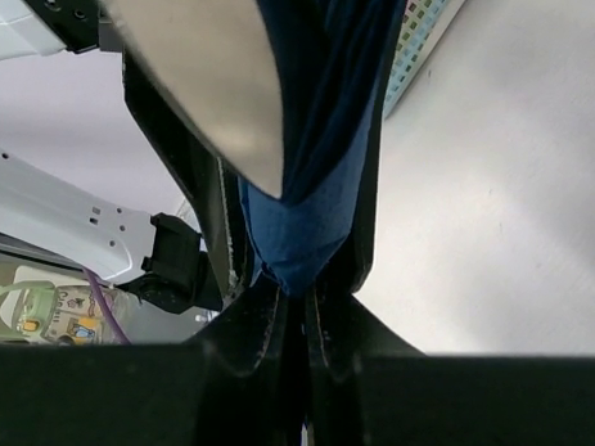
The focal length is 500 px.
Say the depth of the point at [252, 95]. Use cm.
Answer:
Approximately 7.9 centimeters
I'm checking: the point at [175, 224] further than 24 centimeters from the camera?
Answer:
Yes
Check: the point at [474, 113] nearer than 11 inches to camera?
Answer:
No
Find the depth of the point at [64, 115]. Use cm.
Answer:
Approximately 72.0 centimeters
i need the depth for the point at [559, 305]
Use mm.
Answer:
Approximately 296 millimeters
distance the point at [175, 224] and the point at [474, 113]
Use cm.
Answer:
Approximately 31.3 centimeters
